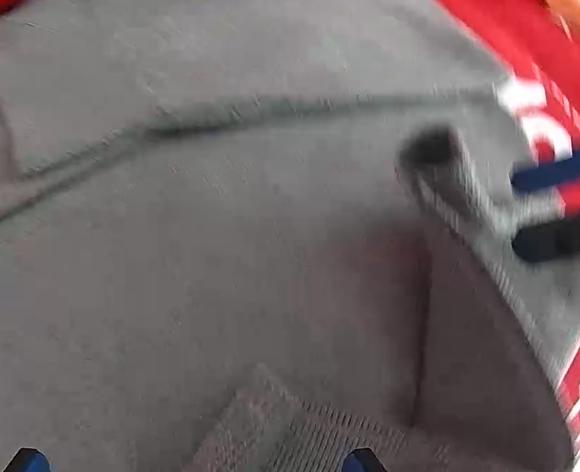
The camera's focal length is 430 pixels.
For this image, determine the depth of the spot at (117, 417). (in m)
0.155 m.
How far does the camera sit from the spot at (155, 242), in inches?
7.5 in.
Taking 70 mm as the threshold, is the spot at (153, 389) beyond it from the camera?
Yep.
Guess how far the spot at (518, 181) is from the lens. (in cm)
24.6 cm.
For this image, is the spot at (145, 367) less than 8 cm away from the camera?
Nope.
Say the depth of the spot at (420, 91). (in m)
0.285 m.
